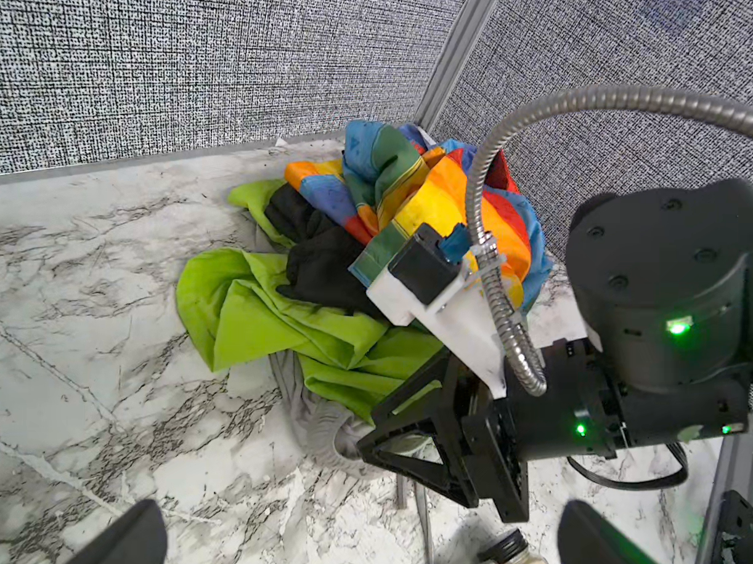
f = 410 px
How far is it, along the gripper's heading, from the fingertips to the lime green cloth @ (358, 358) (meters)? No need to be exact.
Looks like 0.22 m.

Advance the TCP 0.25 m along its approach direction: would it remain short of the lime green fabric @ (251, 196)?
Yes.

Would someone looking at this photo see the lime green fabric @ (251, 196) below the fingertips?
No.

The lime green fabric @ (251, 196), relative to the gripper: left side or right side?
Hmm, left.

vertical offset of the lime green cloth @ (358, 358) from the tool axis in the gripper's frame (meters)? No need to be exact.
The gripper's vertical error to the lime green cloth @ (358, 358), expressed in its own frame, is 0.12 m down.

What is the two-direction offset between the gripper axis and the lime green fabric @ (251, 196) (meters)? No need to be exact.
Go 0.12 m to the left and 0.04 m down.

